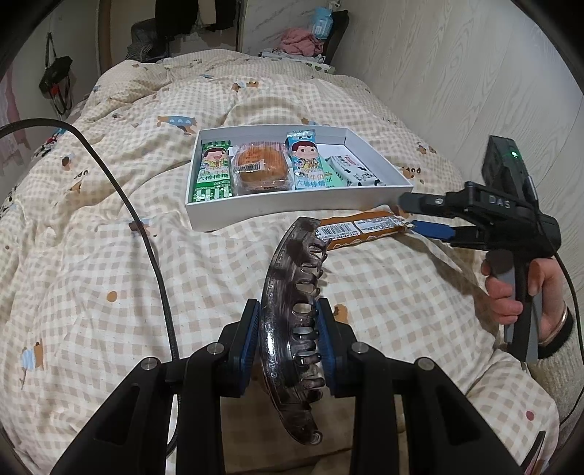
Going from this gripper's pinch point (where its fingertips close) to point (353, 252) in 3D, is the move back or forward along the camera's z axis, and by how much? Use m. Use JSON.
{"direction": "forward", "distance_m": 0.054}

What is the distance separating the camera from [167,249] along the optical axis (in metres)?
0.16

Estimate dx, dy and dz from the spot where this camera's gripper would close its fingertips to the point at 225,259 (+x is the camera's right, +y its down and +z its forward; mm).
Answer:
(-44, -27, 28)

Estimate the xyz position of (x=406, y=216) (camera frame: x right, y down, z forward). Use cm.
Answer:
(14.0, -3.8, 23.3)

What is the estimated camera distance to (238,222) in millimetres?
208

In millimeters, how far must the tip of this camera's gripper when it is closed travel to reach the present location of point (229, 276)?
46

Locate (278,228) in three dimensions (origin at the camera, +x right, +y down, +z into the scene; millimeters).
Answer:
(-7, -19, 201)

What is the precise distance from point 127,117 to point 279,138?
440 mm

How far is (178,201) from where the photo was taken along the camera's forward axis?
222 mm

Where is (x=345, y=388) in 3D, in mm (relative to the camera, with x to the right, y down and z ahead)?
(20, 48, 64)

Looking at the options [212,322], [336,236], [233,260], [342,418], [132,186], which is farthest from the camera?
[132,186]

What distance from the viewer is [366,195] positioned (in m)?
0.23

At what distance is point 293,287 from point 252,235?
8.6cm

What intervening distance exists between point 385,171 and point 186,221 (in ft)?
0.89

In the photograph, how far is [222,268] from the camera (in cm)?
15.4

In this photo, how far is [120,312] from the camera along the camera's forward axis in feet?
0.42

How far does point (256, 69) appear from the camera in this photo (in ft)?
2.00

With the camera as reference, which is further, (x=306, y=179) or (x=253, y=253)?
(x=306, y=179)

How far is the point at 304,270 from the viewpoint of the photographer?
0.12 meters

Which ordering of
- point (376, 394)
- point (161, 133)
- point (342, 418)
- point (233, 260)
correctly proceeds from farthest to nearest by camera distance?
point (161, 133), point (233, 260), point (342, 418), point (376, 394)

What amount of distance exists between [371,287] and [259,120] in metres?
0.34

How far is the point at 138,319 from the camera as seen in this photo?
126 mm

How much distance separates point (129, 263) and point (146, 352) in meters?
0.08

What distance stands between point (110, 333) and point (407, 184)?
34.6cm

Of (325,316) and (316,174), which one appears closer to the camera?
(325,316)

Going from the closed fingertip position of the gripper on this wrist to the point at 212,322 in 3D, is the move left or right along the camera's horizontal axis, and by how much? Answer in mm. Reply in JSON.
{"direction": "left", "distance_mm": 46}
